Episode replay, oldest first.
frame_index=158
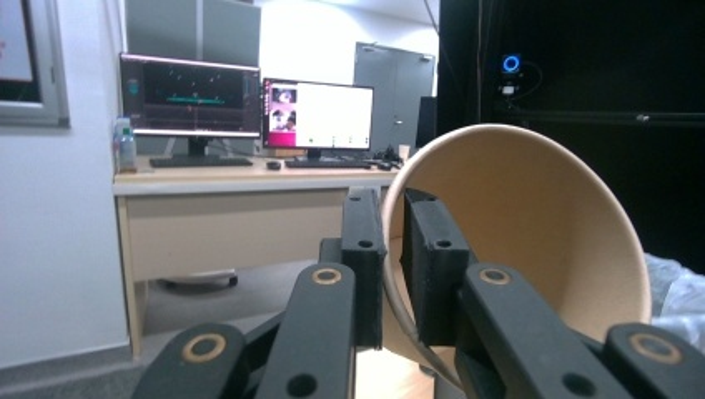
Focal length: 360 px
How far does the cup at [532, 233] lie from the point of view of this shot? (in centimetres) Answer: around 16.7 cm
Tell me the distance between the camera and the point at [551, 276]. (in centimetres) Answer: around 16.1 cm
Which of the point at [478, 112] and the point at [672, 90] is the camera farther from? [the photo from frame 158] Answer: the point at [478, 112]
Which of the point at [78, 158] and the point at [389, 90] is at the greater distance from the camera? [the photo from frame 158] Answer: the point at [389, 90]
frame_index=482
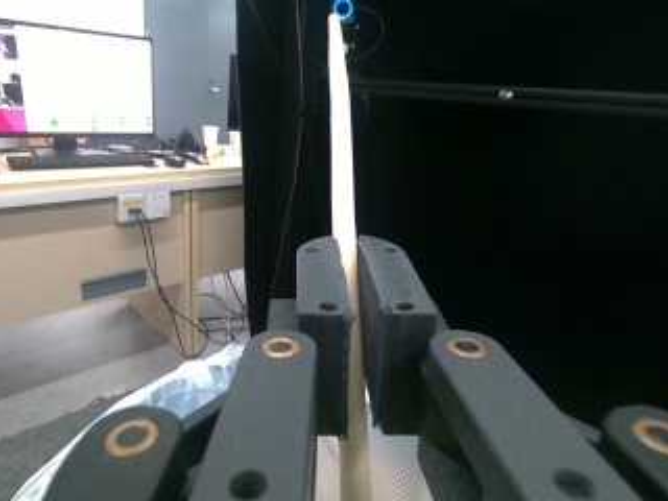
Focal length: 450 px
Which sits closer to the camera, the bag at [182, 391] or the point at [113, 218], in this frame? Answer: the bag at [182, 391]
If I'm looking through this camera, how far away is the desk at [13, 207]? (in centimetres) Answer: around 114.4 cm
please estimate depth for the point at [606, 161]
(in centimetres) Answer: around 93.4 cm
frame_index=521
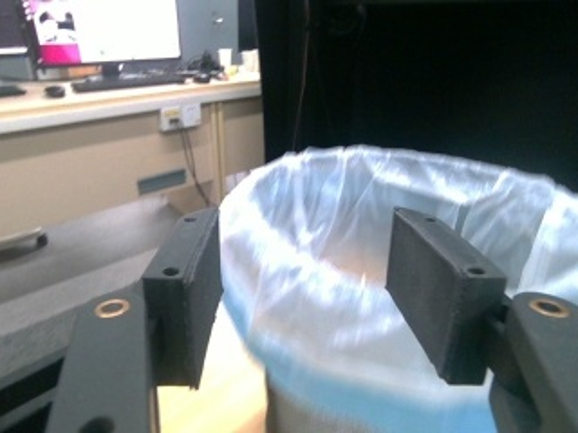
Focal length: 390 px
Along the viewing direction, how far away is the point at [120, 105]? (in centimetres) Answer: around 133.8 cm
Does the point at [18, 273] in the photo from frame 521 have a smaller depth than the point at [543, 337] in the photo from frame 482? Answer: no
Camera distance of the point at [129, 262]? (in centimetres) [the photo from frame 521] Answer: around 170.5 cm
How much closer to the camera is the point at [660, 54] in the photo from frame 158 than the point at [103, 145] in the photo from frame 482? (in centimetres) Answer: 57.7 cm
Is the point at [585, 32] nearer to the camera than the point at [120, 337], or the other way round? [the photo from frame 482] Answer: the point at [585, 32]
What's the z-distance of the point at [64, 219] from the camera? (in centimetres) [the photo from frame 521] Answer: around 136.8 cm
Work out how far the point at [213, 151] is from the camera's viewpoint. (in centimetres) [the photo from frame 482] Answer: around 181.5 cm
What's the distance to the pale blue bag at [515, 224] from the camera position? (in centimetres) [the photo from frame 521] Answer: around 31.0 cm
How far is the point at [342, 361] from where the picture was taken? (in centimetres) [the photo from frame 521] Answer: around 18.2 cm
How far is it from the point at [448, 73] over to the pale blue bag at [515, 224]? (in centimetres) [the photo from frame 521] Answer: around 102.2 cm
